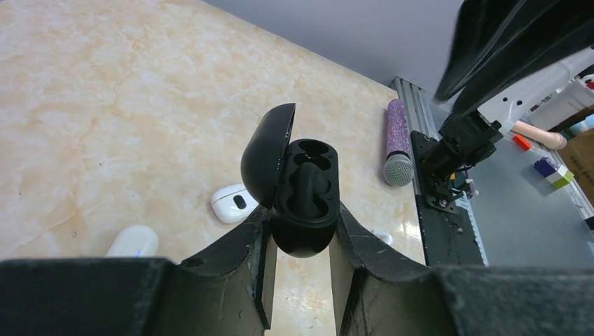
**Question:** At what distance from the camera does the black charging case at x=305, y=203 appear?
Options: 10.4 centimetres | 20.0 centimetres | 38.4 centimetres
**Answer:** 10.4 centimetres

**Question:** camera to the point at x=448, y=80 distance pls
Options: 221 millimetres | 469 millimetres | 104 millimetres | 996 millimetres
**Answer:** 221 millimetres

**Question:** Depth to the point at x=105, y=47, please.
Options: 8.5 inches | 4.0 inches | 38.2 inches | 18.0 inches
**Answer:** 18.0 inches

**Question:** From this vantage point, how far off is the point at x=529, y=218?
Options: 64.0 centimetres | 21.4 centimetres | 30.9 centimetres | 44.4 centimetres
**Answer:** 64.0 centimetres

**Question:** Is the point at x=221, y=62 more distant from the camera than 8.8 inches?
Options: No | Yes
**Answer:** Yes

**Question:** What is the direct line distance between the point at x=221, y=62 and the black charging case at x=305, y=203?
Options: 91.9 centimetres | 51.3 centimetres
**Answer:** 51.3 centimetres

